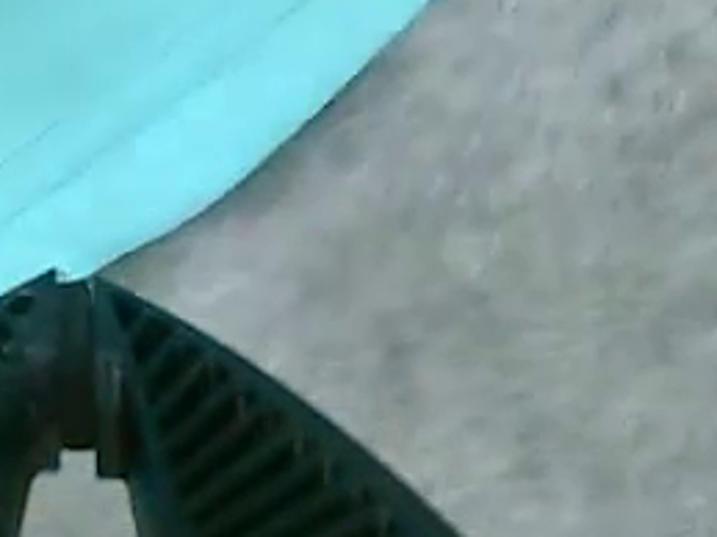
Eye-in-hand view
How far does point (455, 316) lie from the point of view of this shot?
21.8 centimeters

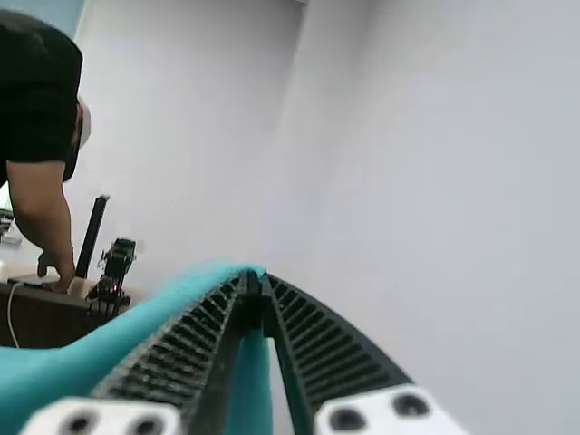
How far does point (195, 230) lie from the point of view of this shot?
144.8 centimeters

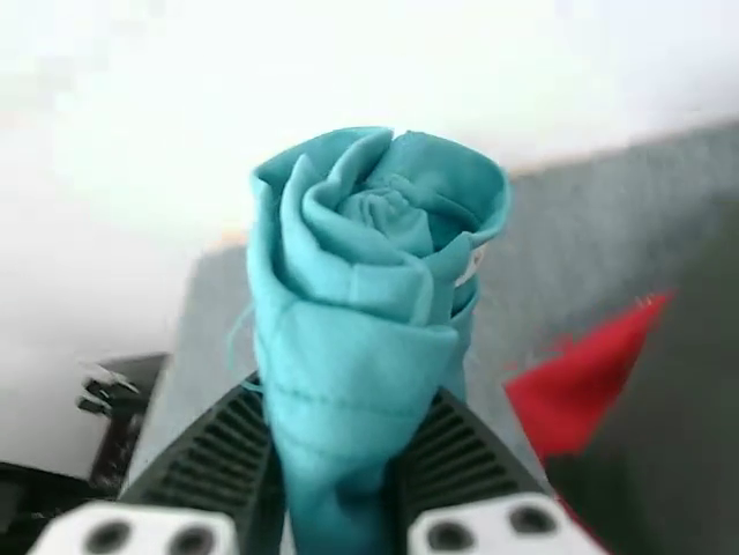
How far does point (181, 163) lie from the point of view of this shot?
50.7 centimeters

